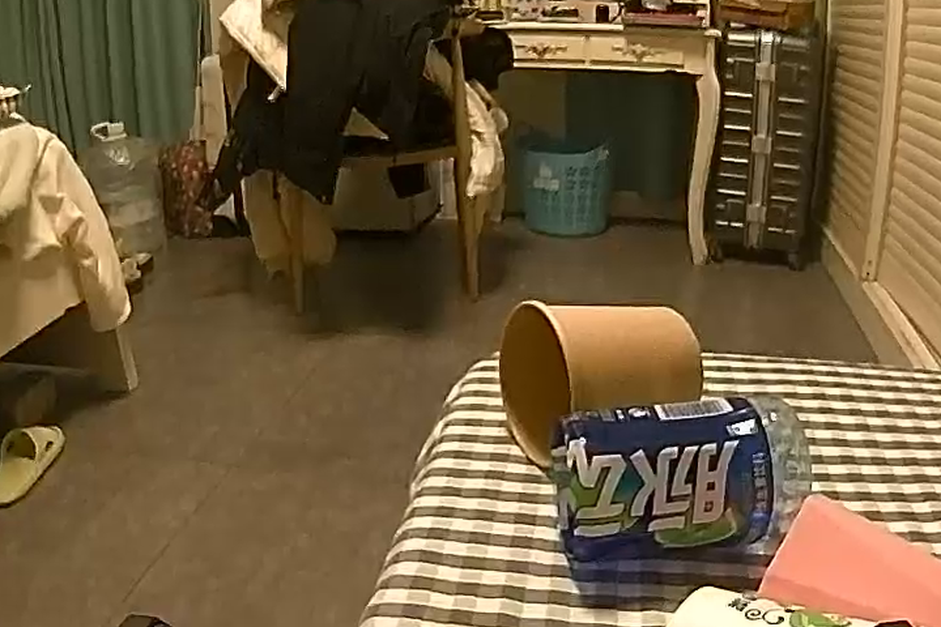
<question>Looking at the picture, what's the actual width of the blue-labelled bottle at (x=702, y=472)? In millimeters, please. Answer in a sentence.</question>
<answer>I'd say 64 mm.</answer>
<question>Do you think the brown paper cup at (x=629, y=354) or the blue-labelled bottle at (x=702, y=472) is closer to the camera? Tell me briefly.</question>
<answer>The blue-labelled bottle, by the look of it.</answer>
